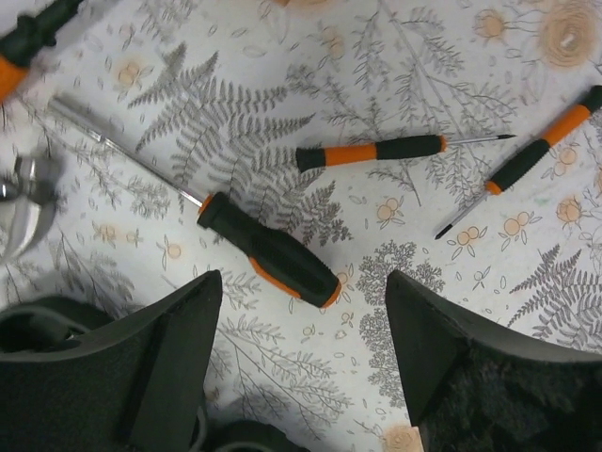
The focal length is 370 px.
Input: If you guide a person facing the camera toward the thin shiny steel shaft at pixel (57,105) by clock directions, with 12 straight ahead, is it closer to 3 o'clock or 9 o'clock?
Output: 3 o'clock
Input: Interpolating halfway from the thin shiny steel shaft at pixel (57,105) toward the screwdriver at pixel (278,258), is the new point to the right or left of where you started?
Output: right
